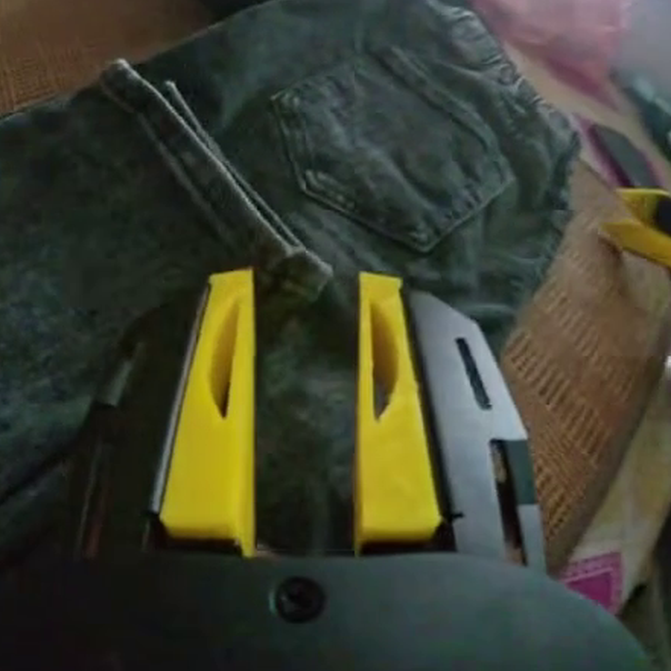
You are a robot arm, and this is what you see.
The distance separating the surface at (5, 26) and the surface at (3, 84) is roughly 6.3 in.
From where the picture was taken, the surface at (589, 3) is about 28.8 in away.
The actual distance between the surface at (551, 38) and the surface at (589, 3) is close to 5.8 in.
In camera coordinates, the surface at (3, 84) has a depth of 13.1 in.
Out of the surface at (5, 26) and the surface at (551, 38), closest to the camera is the surface at (5, 26).
